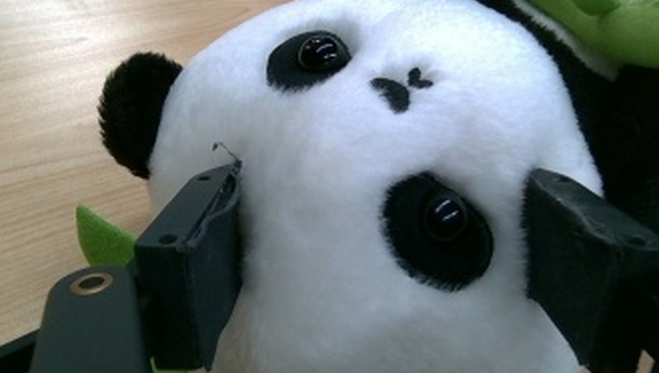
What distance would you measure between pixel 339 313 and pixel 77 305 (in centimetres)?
4.9

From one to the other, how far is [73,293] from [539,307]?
0.271 feet

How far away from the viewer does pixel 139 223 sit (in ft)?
0.54

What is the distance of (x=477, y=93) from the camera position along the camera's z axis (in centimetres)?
10.0

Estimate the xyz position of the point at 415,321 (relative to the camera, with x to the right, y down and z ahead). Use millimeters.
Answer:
(18, 28, 90)

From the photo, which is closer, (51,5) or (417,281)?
(417,281)

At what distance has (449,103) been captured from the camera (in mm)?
100

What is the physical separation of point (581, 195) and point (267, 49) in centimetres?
7.5

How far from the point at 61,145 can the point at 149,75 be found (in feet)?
0.26

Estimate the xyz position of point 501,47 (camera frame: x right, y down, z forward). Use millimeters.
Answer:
(41, -33, 102)

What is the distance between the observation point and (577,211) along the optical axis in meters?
0.07

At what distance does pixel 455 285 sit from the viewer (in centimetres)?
8.1

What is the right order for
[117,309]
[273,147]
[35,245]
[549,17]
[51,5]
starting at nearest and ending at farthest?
[117,309] < [273,147] < [549,17] < [35,245] < [51,5]

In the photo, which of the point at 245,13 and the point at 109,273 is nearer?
the point at 109,273

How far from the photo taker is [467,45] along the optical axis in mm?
104

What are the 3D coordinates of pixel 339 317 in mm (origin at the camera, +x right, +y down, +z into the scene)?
(2, 27, 91)

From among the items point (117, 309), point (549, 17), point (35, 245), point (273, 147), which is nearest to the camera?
point (117, 309)

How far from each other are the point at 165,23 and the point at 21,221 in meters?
0.14

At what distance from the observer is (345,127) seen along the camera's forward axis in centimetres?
10.0

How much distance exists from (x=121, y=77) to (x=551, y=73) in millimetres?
113

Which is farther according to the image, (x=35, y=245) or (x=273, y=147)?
(x=35, y=245)

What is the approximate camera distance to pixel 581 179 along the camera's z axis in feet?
0.29

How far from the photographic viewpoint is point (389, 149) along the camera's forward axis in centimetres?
9.8
